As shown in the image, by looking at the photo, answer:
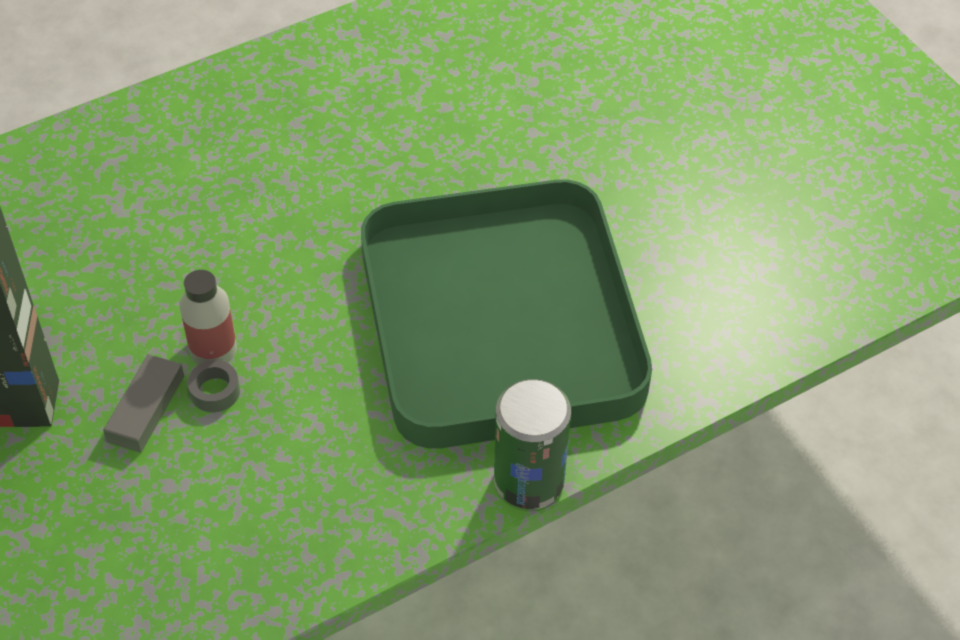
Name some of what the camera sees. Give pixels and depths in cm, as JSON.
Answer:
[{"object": "block", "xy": [143, 403], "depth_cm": 154.0}, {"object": "can", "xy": [531, 443], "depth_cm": 140.7}]

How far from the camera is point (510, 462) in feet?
4.734

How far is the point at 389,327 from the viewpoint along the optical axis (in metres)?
1.623

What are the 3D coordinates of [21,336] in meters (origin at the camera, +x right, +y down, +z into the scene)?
(-0.408, 0.015, 1.444)

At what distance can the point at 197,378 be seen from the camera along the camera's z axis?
5.137 ft

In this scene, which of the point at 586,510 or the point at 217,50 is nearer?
the point at 586,510

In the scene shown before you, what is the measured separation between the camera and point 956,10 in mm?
2877

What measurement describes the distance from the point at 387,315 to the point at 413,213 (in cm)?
12.6

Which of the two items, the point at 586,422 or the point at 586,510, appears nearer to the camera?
the point at 586,422

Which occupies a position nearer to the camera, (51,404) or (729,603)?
(51,404)

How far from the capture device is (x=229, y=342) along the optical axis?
5.185 ft

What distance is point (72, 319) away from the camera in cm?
162.9

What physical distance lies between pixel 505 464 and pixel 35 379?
43.9 cm

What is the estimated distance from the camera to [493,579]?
2.177 m

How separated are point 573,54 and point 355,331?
465 millimetres

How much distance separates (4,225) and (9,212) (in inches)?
13.27

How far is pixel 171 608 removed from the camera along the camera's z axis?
4.705ft

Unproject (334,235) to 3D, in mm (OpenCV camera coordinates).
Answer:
(-152, -89, 1700)
